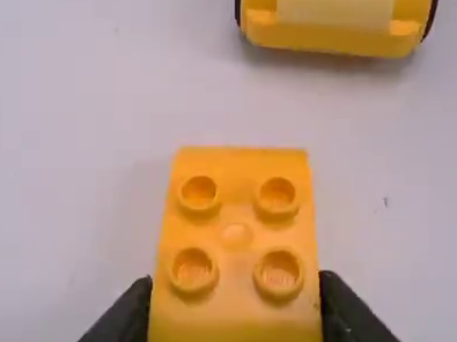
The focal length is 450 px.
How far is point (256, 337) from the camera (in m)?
0.08
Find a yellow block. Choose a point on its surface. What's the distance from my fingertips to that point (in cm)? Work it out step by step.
Where the fingertips would meet: at (236, 298), depth ≈ 9.5 cm
Yellow block: at (236, 321), depth ≈ 8.2 cm
Ahead = object depth - fingertip depth = 8.2 - 9.5 = -1.3 cm
Right of the fingertips ≈ 0.0 cm
Down from the fingertips ≈ 0.0 cm
Total distance = √(ahead² + right² + down²) = √((-1.3)² + 0.0² + 0.0²) = 1.3 cm
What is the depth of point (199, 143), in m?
0.13
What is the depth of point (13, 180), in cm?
12.7
